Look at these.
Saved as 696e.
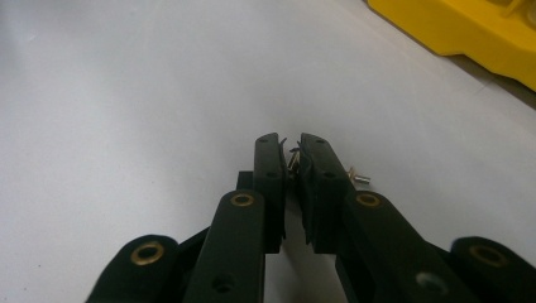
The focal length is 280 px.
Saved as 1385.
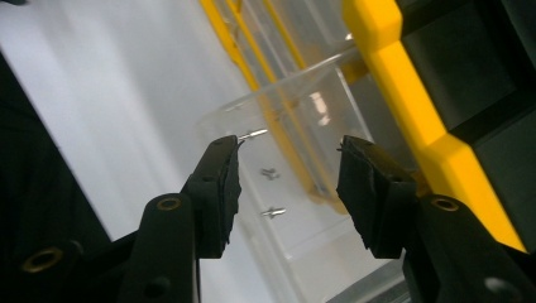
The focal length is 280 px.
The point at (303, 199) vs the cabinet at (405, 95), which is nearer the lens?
Going with the cabinet at (405, 95).
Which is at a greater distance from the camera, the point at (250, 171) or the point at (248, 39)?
That's the point at (250, 171).
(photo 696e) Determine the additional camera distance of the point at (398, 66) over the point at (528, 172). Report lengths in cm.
2.6 cm more distance.
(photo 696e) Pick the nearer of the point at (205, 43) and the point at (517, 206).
Going with the point at (517, 206).
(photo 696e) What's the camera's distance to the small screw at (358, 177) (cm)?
11.1 cm.
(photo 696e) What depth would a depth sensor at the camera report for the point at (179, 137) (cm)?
That's 12.0 cm.
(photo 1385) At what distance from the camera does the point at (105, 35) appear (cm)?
I'd say 40.1 cm.
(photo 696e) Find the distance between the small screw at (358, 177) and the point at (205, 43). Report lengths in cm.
roughly 10.3 cm
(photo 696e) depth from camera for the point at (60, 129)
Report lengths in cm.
Somewhere near 12.1 cm.
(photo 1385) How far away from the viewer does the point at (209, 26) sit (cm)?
42.5 cm, roughly.
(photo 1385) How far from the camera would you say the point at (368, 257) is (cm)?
The depth is 45.8 cm.
